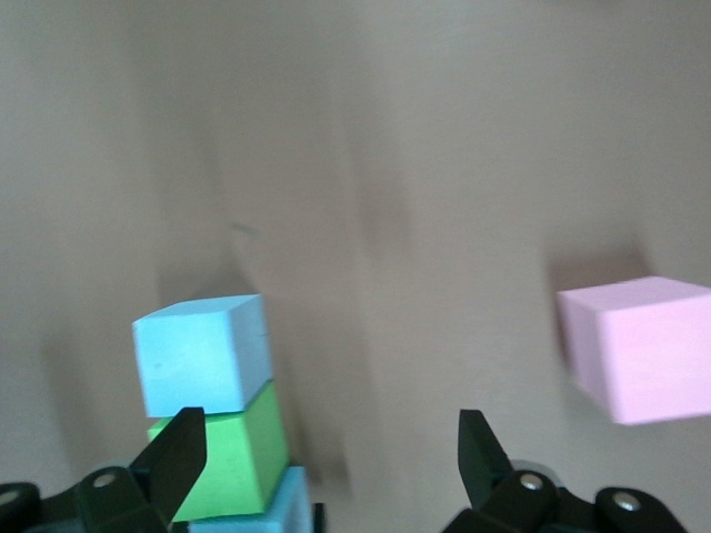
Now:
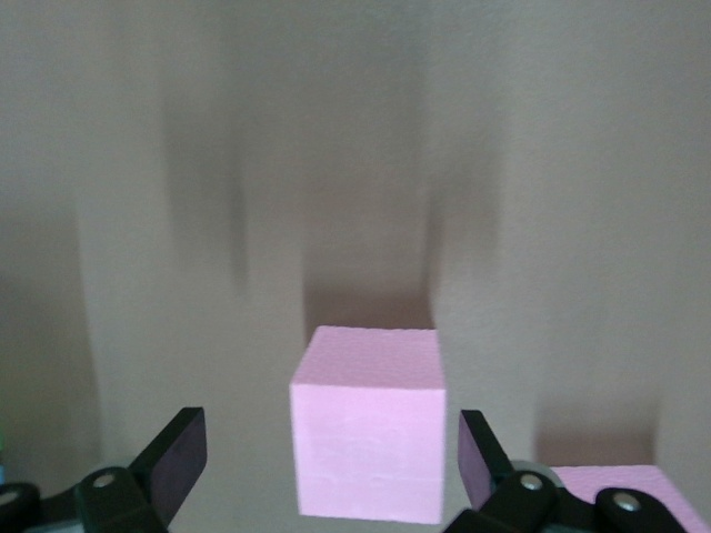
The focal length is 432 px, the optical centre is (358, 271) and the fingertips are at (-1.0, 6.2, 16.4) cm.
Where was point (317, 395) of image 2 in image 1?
[622, 317]
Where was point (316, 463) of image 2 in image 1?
[630, 375]
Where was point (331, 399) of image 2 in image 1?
[634, 318]
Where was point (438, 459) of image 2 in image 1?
out of view
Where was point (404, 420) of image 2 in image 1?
[693, 322]
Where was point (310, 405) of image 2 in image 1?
[619, 326]
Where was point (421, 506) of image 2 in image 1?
out of view
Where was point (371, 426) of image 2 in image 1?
[668, 333]
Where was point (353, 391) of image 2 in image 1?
[650, 308]
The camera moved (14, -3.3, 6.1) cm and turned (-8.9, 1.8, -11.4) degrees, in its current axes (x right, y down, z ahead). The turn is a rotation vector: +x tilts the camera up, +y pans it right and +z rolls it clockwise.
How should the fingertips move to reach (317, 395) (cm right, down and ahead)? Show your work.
Match in image 1: (622, 317)
Lens distortion: small
With the camera's turn undone = (622, 317) rotated by (8.9, -1.8, 11.4) degrees = (593, 298)
Disparity in x = 593 - 317 = 276 px
Pixels from centre = 593 - 358 = 235 px
Depth = (focal length * move right - pixels from centre * move ahead) / disparity = (432 * 14 - 235 * 6.1) / 276 = (6048 - 1433.5) / 276 = 4614.5 / 276 = 16.7 cm
Right of the camera = (x - centre x) * depth / focal length = (317 - 358) * 16.7 / 432 = -1.6 cm
Down from the camera = (y - centre y) * depth / focal length = (395 - 271) * 16.7 / 432 = 4.8 cm
From the fingertips = (right, down, depth) - fingertips = (-1.6, 4.8, 16.7) - (-1.0, 6.2, 16.4) = (-0.6, -1.4, 0.3) cm
Between the fingers? maybe
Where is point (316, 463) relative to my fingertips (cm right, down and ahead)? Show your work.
Match in image 1: (630, 375)
Lens distortion: small
With the camera's turn undone = (630, 375) rotated by (8.9, -1.8, 11.4) degrees = (585, 353)
Disparity in x = 585 - 316 = 269 px
Pixels from centre = 585 - 358 = 227 px
Depth = (focal length * move right - pixels from centre * move ahead) / disparity = (432 * 14 - 227 * 6.1) / 269 = (6048 - 1384.7) / 269 = 4663.3 / 269 = 17.3 cm
Right of the camera = (x - centre x) * depth / focal length = (316 - 358) * 17.3 / 432 = -1.7 cm
Down from the camera = (y - centre y) * depth / focal length = (463 - 271) * 17.3 / 432 = 7.7 cm
From the fingertips = (right, down, depth) - fingertips = (-1.7, 7.7, 17.3) - (-1.0, 6.2, 16.4) = (-0.7, 1.5, 0.9) cm
Between the fingers? maybe
